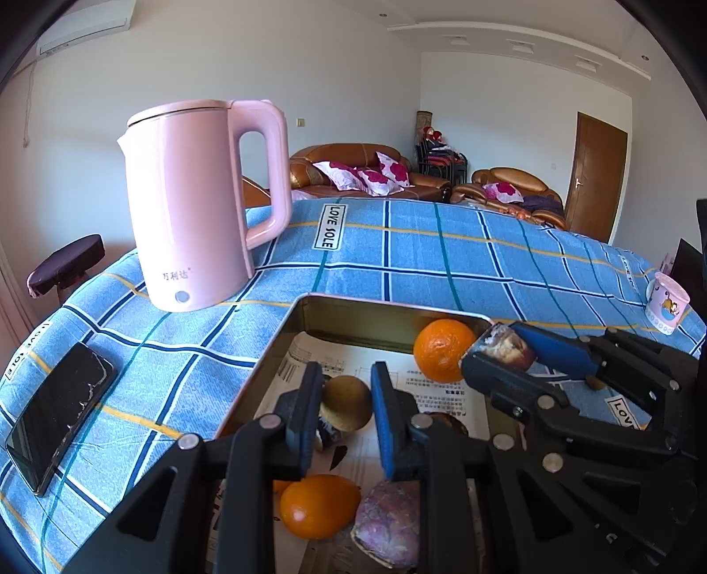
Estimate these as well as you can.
Give me the range from the camera to the brown kiwi at (346,402). Reply in plain English.
11.4 cm.
What distance is the spot at (393,327) from the camera at? Reply in plain English.
It's roughly 20.6 cm from the lens.
What's the as-the-crow-flies distance from the spot at (308,382) to the paper-lined tin tray at (353,311)? Reply in plain English.
Somewhere around 10.8 cm.
I'm trying to figure out if the purple fruit at (388,521) or the orange at (439,351) is closer to the camera. Which? Reply in plain English.
The closer one is the purple fruit.
Please give distance of the brown kiwi at (346,402) from the orange at (439,351). Reply in plain English.
Approximately 8.3 cm.
Tell me: the spot at (425,119) or the spot at (308,382), which is nearer the camera? Reply in plain English.
The spot at (308,382) is closest.
How far is the paper-lined tin tray at (353,311) from where the picture was taken? Reply in plain English.
It's about 20.4 cm away.
